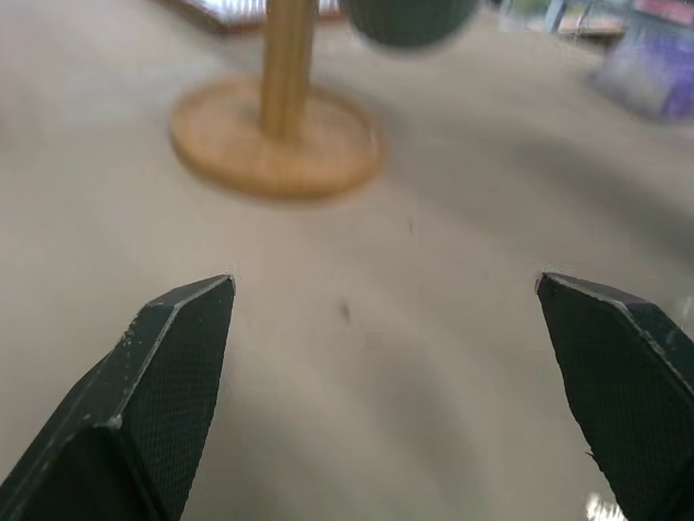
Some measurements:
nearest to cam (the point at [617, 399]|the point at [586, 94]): point at [617, 399]
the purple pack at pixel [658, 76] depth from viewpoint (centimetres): 39.8
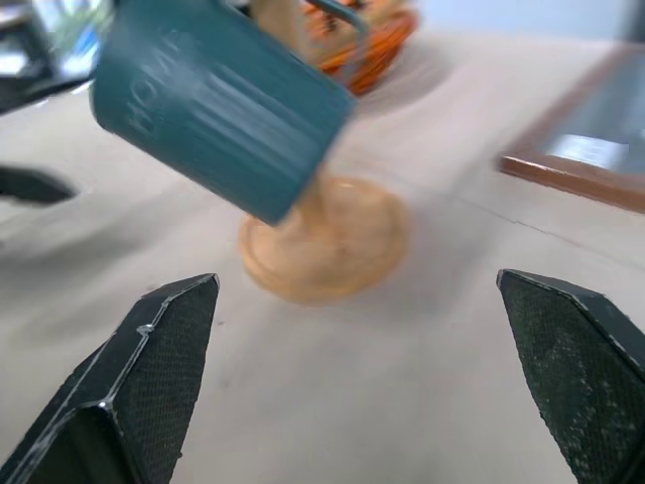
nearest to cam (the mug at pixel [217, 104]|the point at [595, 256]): mug at pixel [217, 104]
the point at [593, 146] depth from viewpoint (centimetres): 29.1
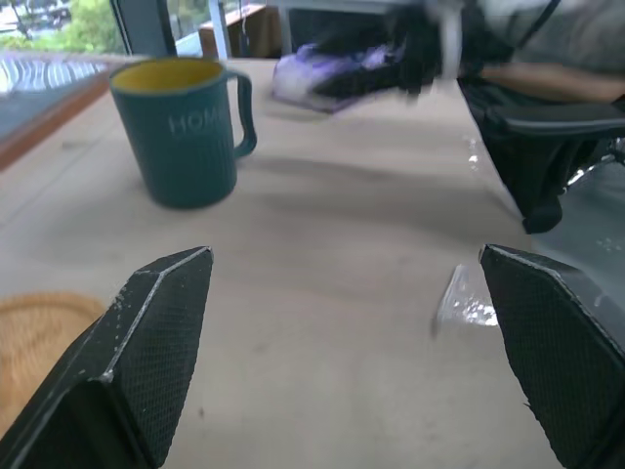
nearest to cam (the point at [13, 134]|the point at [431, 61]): point at [431, 61]
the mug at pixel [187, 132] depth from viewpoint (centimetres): 24.5
